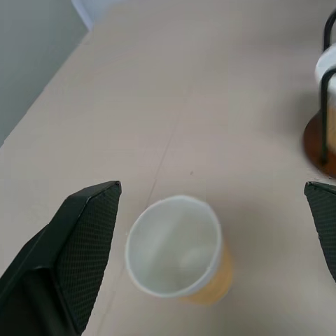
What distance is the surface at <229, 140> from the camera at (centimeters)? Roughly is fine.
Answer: 34 cm.
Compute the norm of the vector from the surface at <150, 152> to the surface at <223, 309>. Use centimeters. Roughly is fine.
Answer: 22 cm.
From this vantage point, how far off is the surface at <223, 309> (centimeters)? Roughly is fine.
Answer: 24 cm.
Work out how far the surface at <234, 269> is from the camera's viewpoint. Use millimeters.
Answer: 251 mm.
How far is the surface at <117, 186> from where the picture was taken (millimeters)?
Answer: 104 mm.
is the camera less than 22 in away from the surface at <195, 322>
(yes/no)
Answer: Yes.
